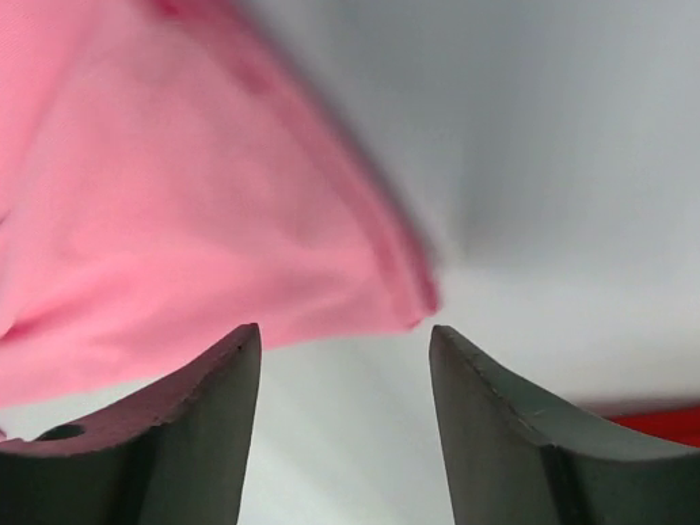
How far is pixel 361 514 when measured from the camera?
1.075ft

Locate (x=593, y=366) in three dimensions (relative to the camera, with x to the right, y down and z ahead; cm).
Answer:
(8.5, 3.7, 18.3)

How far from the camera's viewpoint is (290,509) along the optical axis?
348 mm

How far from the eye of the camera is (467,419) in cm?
10.5

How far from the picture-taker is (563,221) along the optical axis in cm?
15.8

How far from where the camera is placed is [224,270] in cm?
21.5

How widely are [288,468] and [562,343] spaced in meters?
0.203

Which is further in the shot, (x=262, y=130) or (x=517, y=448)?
(x=262, y=130)

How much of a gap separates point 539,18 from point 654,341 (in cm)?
10.6

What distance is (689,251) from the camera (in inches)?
6.03

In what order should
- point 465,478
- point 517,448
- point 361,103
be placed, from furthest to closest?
point 361,103 → point 465,478 → point 517,448

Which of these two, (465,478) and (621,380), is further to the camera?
(621,380)

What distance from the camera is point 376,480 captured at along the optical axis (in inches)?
11.81

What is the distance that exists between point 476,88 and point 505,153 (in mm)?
20

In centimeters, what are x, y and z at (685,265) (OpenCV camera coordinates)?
(9.9, 0.1, 15.5)

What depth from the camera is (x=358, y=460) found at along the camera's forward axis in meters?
0.293

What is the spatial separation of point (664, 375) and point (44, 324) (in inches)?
11.17

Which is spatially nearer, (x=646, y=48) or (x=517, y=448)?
(x=517, y=448)

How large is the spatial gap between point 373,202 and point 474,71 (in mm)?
51

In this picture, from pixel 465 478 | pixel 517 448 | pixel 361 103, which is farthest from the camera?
pixel 361 103

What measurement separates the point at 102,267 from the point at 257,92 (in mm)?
118

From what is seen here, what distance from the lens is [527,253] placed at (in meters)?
0.167

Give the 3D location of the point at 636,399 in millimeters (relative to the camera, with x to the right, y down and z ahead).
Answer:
(102, 49, 185)
